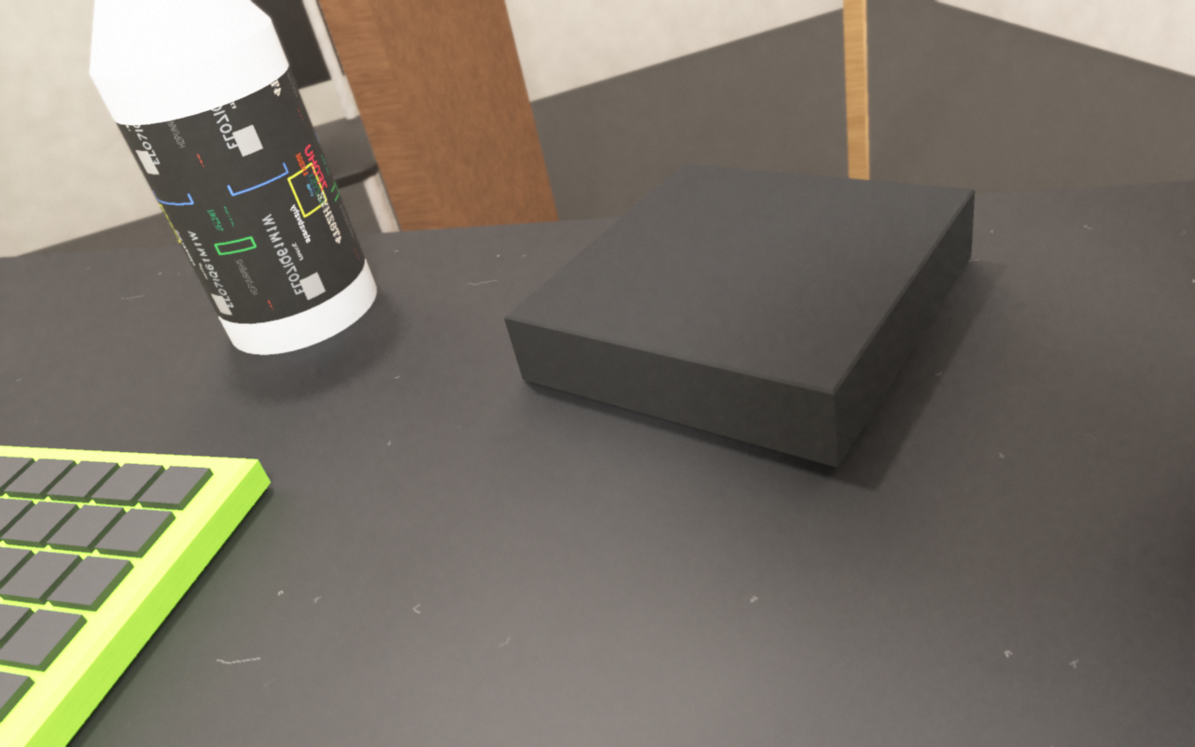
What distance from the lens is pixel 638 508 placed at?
252 mm

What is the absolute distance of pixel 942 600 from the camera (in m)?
0.208

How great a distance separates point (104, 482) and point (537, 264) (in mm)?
183

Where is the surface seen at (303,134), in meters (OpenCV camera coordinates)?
(-0.112, -0.091, 0.339)

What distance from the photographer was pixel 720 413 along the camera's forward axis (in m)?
0.263

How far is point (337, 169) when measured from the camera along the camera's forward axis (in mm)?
1971

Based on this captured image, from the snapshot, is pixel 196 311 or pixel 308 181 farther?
pixel 196 311

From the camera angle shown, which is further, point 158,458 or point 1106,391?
point 158,458

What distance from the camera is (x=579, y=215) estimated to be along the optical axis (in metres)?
2.611

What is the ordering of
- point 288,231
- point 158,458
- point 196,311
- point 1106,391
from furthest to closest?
point 196,311 → point 288,231 → point 158,458 → point 1106,391

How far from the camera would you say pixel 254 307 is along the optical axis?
0.351 m

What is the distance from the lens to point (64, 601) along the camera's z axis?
0.242 meters

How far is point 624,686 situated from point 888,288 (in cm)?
14.1

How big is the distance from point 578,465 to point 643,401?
3.0 centimetres

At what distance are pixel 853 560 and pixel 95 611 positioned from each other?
0.661 ft

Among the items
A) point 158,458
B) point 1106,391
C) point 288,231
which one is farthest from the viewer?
point 288,231

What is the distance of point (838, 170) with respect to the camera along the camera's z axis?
251.3cm

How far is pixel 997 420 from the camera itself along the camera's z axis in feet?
0.826

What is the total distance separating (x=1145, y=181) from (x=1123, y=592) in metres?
2.343

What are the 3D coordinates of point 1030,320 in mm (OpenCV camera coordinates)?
(139, -17, 285)

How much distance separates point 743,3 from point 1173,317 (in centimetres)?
364.9

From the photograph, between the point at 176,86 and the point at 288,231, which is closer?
the point at 176,86

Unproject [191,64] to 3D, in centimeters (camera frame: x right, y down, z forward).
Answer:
(-13.7, -10.4, 29.9)
